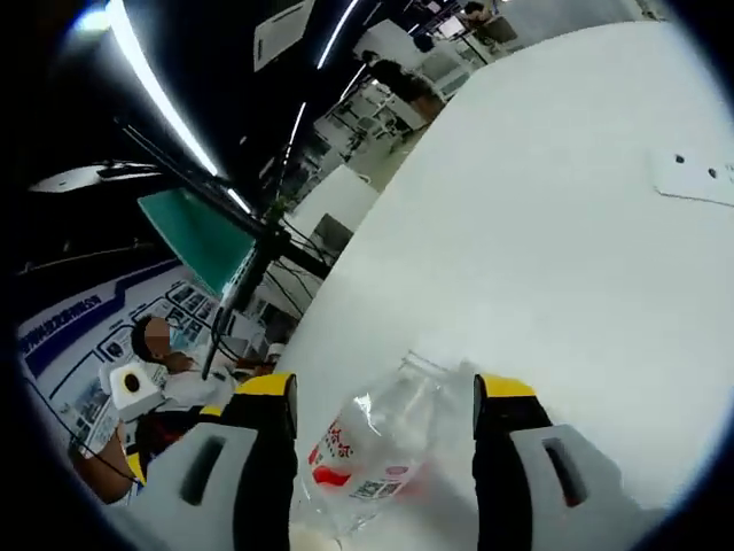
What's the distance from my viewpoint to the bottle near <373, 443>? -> About 9.8 centimetres.
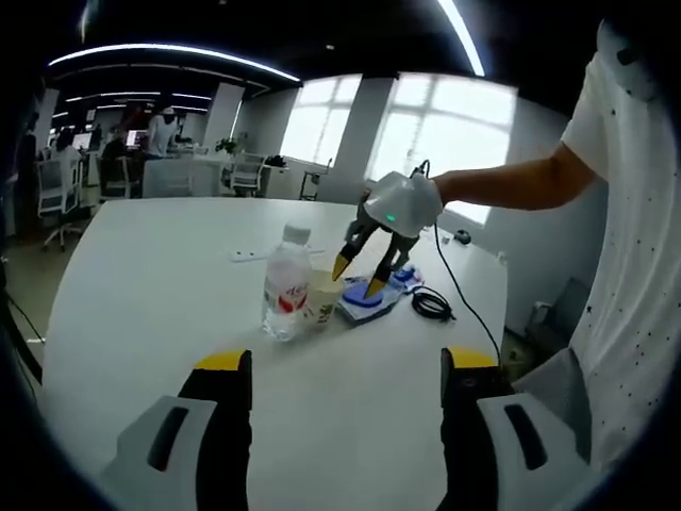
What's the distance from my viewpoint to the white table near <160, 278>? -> About 31.6 centimetres.
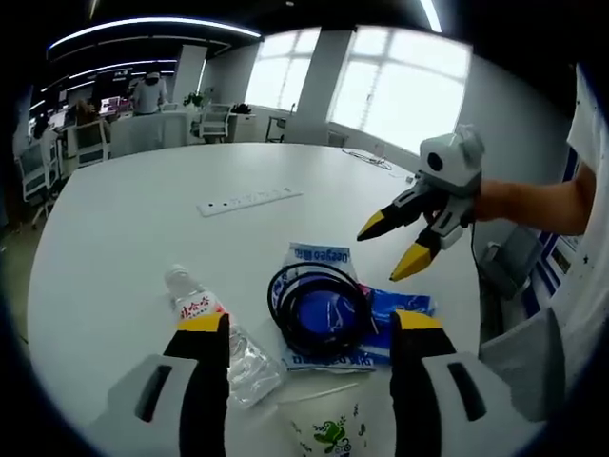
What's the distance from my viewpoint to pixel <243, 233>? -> About 34.8 centimetres.
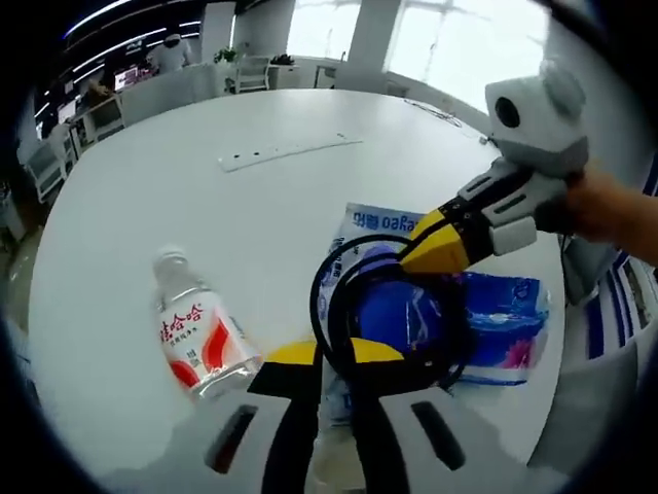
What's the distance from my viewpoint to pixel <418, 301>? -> About 15.6 centimetres.
